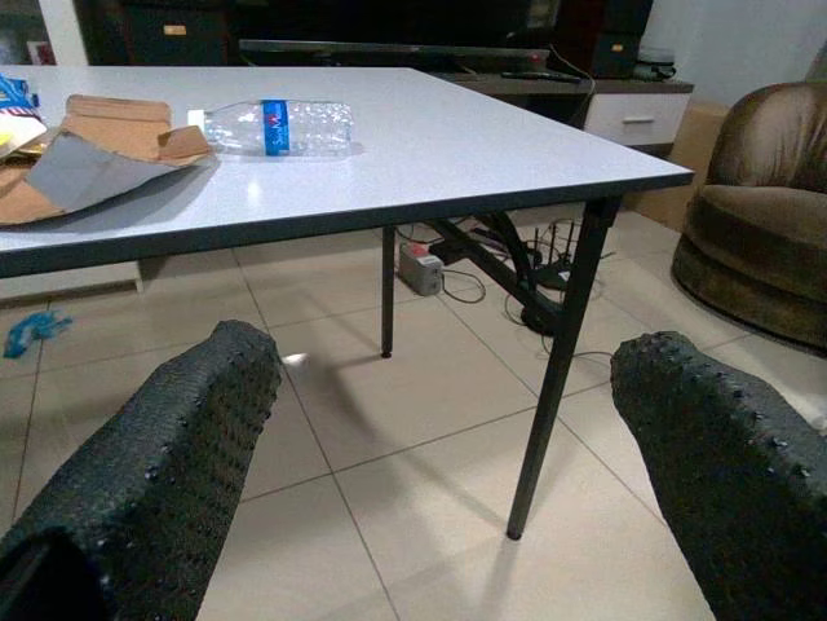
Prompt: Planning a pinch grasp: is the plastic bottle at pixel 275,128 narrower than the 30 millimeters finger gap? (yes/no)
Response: No.

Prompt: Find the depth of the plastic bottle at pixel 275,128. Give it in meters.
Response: 0.497 meters.

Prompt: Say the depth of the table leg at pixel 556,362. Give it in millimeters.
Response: 738 millimeters.

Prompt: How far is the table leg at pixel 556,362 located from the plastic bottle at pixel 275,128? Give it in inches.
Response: 19.0 inches.

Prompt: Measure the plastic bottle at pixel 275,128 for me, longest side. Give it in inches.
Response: 5.6 inches.

